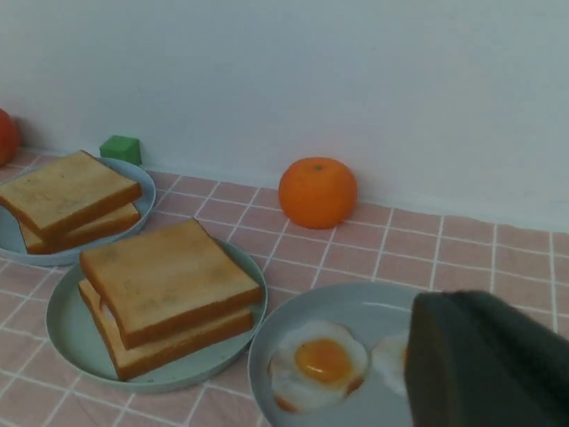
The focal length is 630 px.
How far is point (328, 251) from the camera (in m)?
0.602
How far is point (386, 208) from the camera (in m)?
0.656
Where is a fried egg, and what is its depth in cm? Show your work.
Location: (320, 359)
Edge pixels: (270, 378), (366, 350)
Span in pixels = √((366 - 270)² + (378 - 350)²) = 100 px
Real span ≈ 7.8 cm
Distance = focal length × real span / span in pixels = 630 × 7.8 / 100 = 49.1 cm
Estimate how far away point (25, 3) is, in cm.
71.2
